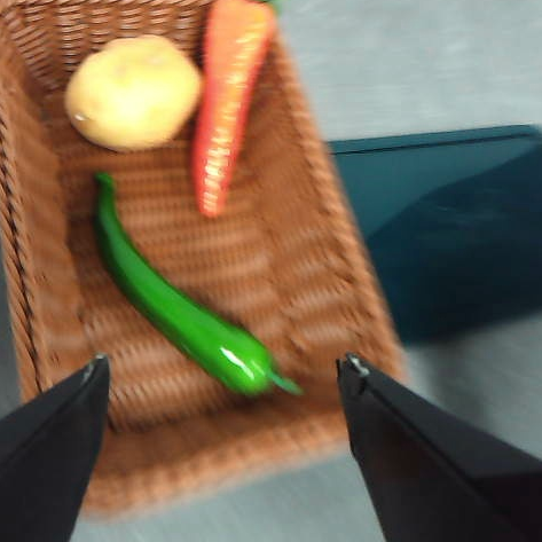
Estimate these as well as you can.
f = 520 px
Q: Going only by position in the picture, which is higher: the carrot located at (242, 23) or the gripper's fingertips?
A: The carrot located at (242, 23).
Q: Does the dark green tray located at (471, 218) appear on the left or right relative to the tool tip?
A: right
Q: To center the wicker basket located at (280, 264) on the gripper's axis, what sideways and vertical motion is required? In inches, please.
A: 1.4 right and 2.0 down
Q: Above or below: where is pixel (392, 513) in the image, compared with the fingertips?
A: Below.
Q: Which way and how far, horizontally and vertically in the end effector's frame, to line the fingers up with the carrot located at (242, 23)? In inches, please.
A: 0.4 right and 4.0 up
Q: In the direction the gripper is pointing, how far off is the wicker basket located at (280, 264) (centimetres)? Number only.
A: 22.9
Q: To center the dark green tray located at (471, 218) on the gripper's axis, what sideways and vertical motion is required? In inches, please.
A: 7.9 right and 1.6 down
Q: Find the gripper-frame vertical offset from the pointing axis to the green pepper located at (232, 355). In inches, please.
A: 3.0 down
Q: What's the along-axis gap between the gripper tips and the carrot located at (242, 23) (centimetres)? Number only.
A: 28.1
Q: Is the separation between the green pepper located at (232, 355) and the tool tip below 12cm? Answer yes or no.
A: No.
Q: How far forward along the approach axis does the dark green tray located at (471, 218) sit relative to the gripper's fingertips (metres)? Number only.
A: 0.313
